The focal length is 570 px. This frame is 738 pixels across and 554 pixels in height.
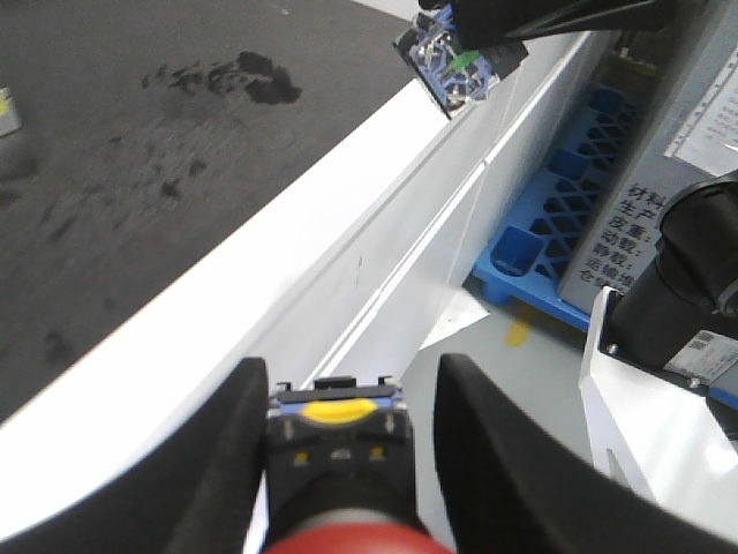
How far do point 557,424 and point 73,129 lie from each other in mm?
1046

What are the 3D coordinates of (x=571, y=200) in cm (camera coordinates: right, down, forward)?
(55.9, -12.6, 146.1)

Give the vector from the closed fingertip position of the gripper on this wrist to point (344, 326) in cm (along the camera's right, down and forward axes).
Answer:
(-0.9, 4.6, 44.8)

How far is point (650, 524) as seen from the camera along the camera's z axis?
0.064 metres

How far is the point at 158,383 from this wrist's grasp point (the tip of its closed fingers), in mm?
220

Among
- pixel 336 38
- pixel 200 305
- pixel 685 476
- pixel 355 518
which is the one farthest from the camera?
pixel 336 38

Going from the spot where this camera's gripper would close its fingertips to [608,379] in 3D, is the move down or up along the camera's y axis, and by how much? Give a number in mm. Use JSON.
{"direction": "down", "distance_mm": 81}

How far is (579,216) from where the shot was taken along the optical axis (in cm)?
141.8

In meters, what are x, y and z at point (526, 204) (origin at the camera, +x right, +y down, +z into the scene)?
(0.438, -0.112, 1.439)

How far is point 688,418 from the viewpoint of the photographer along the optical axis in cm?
48.4

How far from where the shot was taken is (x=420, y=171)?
543 mm

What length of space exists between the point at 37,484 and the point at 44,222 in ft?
0.668

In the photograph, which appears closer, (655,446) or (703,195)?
(703,195)

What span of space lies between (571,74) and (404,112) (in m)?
0.878

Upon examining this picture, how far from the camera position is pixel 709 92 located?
2.840 ft

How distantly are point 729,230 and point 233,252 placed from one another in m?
0.340

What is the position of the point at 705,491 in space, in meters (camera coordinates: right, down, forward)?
(0.277, 0.190, 0.448)

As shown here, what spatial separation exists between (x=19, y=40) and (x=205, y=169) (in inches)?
11.16

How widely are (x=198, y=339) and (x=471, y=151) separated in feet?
1.642

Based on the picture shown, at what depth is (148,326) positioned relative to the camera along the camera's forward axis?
33.2 cm

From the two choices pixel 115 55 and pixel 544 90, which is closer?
pixel 115 55

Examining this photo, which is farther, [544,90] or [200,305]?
[544,90]

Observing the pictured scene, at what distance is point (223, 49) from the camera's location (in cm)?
61.5

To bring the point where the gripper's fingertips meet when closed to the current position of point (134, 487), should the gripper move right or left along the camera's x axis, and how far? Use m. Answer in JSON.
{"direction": "left", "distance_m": 0.027}

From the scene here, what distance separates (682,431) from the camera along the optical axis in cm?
47.8

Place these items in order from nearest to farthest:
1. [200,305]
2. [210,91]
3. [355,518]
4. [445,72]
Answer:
[355,518]
[445,72]
[200,305]
[210,91]

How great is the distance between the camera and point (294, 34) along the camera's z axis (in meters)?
0.660
